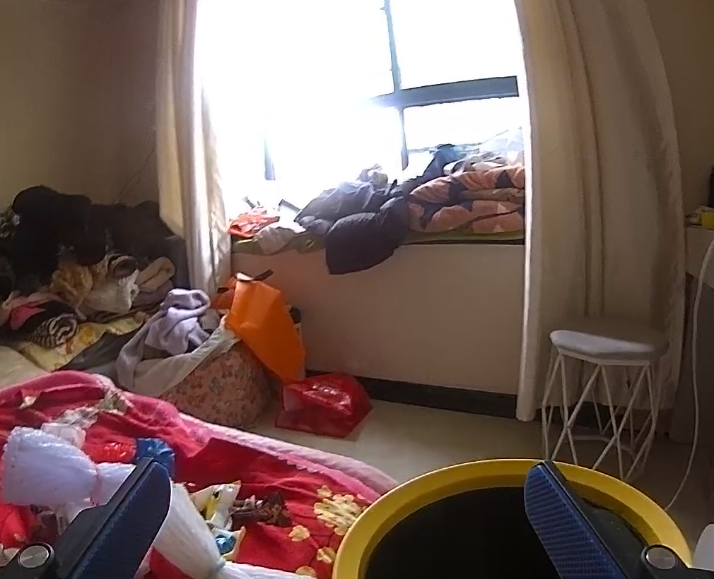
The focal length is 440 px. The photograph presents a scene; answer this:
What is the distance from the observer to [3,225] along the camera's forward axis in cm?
140.0

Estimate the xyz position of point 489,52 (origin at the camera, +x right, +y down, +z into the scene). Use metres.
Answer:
(0.687, -1.262, 1.963)

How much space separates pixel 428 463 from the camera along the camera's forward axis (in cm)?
127.3

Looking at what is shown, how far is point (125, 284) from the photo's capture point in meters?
1.69

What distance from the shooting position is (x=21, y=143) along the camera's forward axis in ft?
6.16

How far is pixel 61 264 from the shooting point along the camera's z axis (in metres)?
1.52

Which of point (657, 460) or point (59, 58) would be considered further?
point (59, 58)

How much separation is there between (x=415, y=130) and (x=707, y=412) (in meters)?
1.91

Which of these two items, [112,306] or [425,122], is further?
[425,122]

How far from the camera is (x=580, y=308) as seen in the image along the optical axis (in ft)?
4.03

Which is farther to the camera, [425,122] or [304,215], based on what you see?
[425,122]

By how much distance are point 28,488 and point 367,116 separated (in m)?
2.40

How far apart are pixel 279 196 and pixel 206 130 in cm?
55.8

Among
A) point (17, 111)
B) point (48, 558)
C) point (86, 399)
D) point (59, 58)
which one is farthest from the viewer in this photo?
point (59, 58)

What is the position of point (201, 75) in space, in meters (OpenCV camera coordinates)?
(-0.742, -1.069, 1.843)

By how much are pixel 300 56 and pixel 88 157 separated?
4.841 ft

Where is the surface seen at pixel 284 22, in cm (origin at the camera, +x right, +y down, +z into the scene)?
(-45.8, -178.7, 245.2)

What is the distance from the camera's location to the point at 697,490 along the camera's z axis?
0.86m

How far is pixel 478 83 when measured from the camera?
2.01m

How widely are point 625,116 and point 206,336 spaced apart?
64.64 inches

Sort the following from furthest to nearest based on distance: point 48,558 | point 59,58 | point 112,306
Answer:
point 59,58 > point 112,306 > point 48,558

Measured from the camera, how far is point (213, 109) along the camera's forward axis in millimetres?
1932

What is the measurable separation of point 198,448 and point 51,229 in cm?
161.6
